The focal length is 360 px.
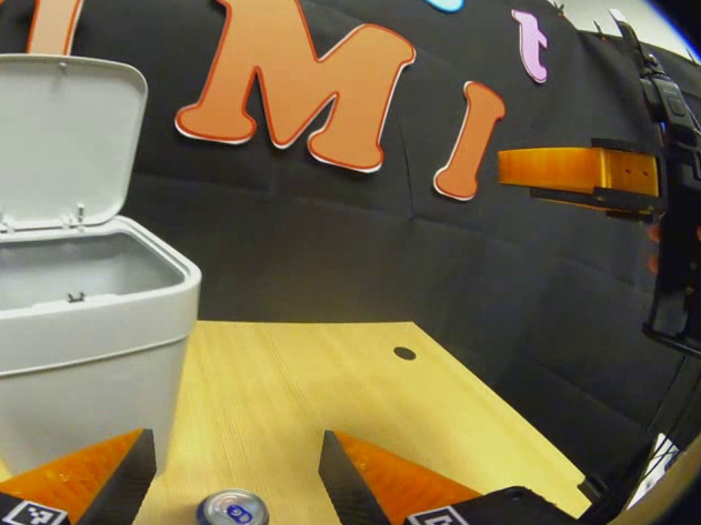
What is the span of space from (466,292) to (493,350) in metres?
0.325

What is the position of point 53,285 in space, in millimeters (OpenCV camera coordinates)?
(-328, 27, 298)

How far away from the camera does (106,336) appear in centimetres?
18.3

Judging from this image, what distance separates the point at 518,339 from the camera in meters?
1.103

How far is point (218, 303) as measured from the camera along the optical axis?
0.653 meters

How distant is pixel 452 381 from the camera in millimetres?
752

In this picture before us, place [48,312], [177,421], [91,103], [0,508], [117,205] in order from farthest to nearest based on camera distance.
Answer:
1. [177,421]
2. [117,205]
3. [91,103]
4. [48,312]
5. [0,508]

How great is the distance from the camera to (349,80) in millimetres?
516

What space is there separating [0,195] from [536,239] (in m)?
1.235

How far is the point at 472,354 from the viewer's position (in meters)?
1.166

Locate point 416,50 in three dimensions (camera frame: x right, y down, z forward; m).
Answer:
(0.158, -0.435, 0.549)

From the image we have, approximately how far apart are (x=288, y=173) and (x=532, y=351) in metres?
1.008

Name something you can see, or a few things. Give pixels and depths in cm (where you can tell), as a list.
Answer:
- pop can (230, 520)
- wooden table (281, 400): 53.6 cm
- white desktop bin (59, 389): 16.6 cm

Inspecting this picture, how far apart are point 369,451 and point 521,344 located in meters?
1.158

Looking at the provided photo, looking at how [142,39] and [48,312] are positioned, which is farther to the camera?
[142,39]

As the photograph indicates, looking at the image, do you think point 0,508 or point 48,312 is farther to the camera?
point 48,312

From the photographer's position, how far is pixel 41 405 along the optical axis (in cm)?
15.6

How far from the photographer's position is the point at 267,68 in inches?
17.47
